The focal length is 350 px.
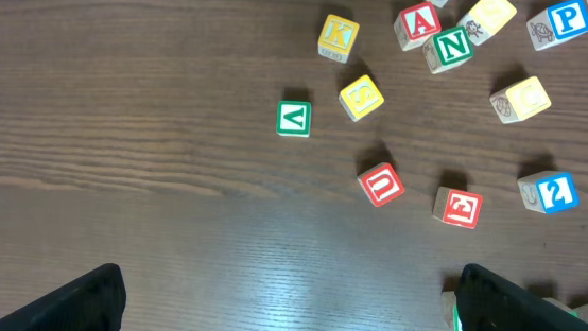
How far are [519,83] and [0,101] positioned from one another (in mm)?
528

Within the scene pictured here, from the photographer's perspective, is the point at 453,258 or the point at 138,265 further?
the point at 138,265

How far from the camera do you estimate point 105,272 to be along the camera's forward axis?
0.089 metres

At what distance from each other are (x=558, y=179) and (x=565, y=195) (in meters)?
0.015

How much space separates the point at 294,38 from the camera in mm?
347

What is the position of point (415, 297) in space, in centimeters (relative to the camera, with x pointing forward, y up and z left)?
(34.2, -13.0, -12.0)

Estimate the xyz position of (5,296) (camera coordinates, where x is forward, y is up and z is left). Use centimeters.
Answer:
(37.4, -14.6, 32.0)

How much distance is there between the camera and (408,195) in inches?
13.43

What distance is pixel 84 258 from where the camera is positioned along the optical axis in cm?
36.7

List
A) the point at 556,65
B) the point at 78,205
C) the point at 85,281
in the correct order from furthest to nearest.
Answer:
the point at 78,205, the point at 556,65, the point at 85,281

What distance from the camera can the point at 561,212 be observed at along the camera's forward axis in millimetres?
331

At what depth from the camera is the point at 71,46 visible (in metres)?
0.365

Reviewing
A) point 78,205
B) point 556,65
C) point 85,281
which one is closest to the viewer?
point 85,281

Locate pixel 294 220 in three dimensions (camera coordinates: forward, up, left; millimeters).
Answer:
(350, -55, 0)

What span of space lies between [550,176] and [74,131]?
1.537ft

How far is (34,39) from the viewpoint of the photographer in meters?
0.368

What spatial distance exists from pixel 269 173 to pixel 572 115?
29.6cm

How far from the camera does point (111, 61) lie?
0.362m

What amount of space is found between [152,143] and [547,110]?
393 millimetres

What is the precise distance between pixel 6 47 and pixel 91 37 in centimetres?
10.1

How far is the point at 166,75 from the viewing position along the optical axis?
1.173 feet

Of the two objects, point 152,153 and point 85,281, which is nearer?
point 85,281
